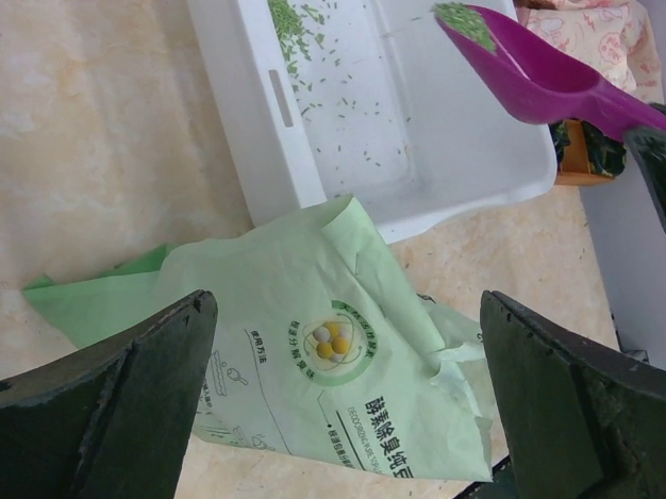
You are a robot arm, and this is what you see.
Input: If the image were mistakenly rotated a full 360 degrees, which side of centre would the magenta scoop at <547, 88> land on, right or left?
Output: right
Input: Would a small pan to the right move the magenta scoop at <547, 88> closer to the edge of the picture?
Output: no
